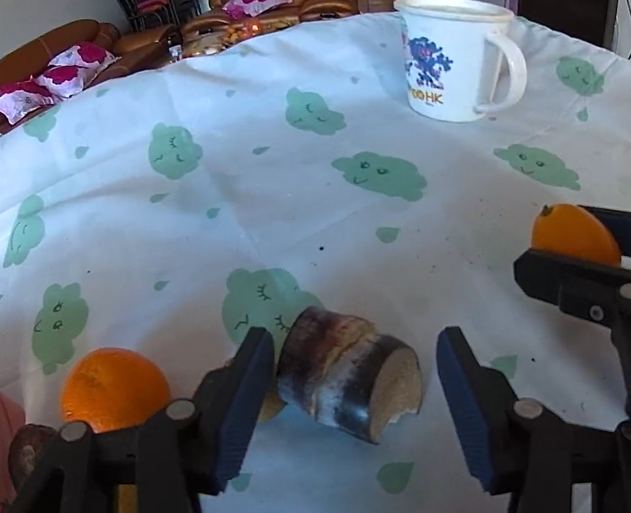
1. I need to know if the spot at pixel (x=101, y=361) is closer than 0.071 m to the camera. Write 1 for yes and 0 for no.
0
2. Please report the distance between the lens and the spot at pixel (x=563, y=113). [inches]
around 10.3 in
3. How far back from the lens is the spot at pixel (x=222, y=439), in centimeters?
around 7.3 cm
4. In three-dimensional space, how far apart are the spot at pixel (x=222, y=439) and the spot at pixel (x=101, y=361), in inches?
around 3.0 in
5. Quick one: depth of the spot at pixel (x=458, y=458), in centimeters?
around 11.4 cm
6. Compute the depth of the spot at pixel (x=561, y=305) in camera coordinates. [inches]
around 3.9 in
